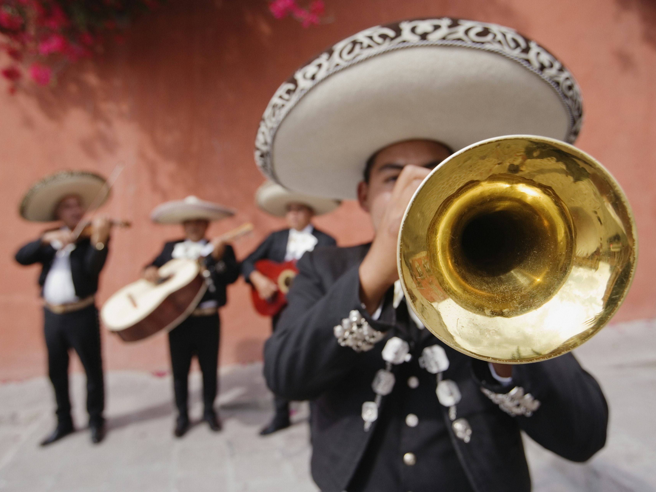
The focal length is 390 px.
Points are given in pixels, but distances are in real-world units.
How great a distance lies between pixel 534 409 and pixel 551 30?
5.13m

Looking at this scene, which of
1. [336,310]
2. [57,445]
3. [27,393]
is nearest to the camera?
[336,310]

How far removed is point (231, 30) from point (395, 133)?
4213 millimetres

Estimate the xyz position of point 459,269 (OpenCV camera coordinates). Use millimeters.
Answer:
(329, 59, 975)

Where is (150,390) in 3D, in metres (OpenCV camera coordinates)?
(-1.99, 1.62, 4.39)

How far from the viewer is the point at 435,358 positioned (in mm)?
1166

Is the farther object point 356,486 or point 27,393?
point 27,393

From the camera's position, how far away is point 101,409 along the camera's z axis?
11.6 ft

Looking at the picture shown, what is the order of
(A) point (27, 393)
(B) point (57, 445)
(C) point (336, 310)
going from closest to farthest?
(C) point (336, 310), (B) point (57, 445), (A) point (27, 393)

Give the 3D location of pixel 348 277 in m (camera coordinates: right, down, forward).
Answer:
(0.05, 0.08, 1.04)

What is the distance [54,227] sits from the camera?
411cm

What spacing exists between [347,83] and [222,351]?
4307mm

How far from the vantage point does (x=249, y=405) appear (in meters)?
4.08

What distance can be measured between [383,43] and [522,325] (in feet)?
2.51

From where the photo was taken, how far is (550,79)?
1.06 m

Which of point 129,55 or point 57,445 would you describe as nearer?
point 57,445

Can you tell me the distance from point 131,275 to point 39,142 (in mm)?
1835

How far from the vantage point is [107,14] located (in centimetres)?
426

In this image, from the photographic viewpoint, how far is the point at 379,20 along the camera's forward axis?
451 centimetres

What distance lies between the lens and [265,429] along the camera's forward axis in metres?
3.59

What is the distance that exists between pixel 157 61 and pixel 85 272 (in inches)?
107

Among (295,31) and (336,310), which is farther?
(295,31)

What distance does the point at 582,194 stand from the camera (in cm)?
82
